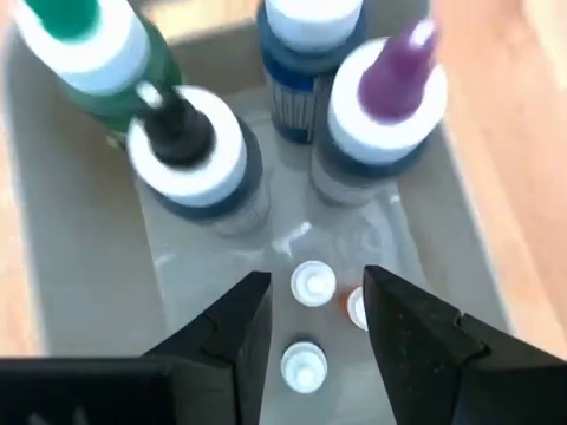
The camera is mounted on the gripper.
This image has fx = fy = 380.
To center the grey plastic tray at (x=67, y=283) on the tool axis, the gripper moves 78 mm left and 8 mm down.
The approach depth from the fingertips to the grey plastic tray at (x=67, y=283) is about 9 mm.
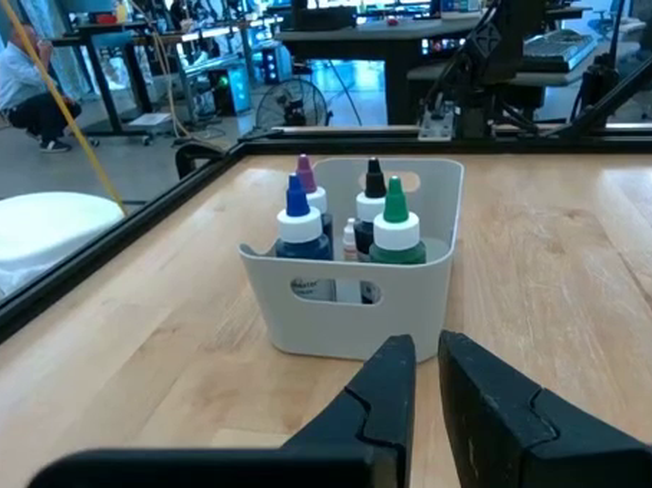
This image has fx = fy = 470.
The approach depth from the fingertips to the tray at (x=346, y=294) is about 189 mm.
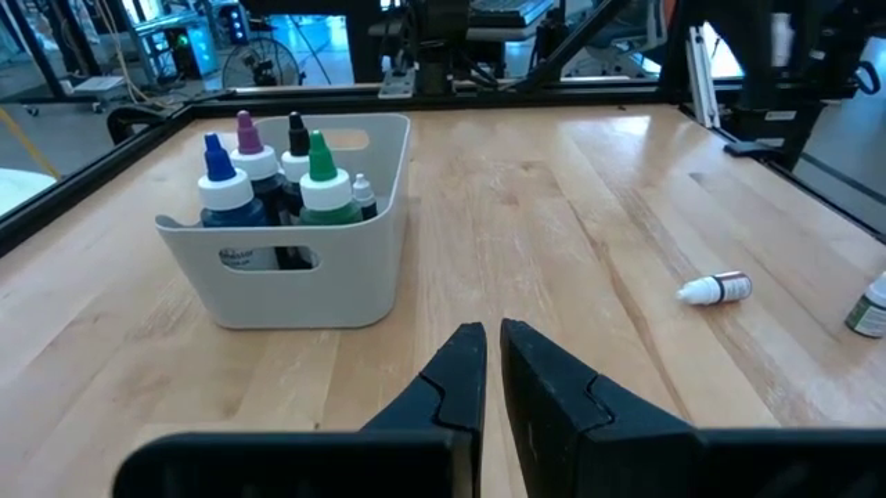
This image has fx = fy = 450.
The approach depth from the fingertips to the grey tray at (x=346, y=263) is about 142 mm.
